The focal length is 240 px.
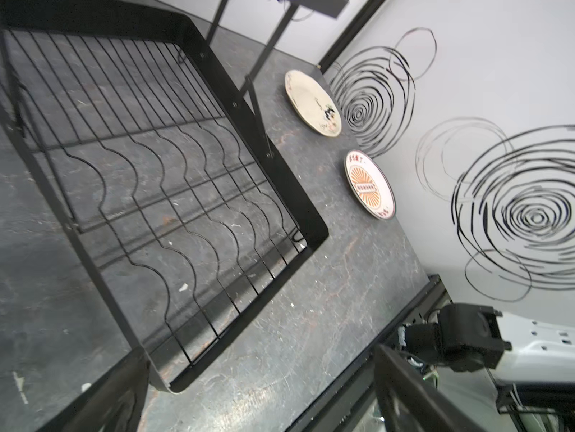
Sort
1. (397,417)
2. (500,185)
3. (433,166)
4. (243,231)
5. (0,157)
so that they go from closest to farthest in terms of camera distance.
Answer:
(397,417) → (0,157) → (243,231) → (500,185) → (433,166)

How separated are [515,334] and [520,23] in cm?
59.3

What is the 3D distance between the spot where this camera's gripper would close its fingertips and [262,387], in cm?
24.6

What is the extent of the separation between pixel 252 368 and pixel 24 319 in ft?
0.75

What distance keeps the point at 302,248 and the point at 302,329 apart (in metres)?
0.11

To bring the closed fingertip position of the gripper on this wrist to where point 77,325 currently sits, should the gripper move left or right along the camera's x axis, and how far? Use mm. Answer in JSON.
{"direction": "left", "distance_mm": 183}

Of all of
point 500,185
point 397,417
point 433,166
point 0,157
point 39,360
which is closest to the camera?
point 397,417

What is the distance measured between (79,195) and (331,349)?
1.279 feet

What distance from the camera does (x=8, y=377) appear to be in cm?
16.5

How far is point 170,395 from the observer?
0.23 meters

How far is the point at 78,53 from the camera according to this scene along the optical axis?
30.1 centimetres

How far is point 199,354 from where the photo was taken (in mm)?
259

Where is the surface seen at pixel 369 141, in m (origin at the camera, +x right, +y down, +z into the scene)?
(0.258, -0.222, 0.813)

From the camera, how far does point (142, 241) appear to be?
10.35 inches

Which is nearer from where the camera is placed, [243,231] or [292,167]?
[243,231]

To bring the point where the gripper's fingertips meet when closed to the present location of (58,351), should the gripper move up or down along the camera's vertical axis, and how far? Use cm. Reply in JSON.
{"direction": "down", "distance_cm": 5.8}

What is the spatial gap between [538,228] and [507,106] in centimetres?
26.1

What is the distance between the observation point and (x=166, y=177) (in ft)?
1.02

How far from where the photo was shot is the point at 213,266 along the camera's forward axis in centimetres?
30.8

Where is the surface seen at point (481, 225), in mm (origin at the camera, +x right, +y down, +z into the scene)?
(474, 23, 652)

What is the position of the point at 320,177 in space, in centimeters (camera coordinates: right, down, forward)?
(7.1, -8.0, 56.0)

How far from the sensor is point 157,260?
26.6 cm

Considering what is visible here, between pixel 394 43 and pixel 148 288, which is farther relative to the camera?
pixel 394 43

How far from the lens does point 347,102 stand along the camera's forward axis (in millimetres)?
847

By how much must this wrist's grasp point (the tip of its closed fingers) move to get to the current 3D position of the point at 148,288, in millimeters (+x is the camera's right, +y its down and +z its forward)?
(-142, 23, 157)

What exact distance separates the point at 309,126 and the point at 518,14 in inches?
18.53
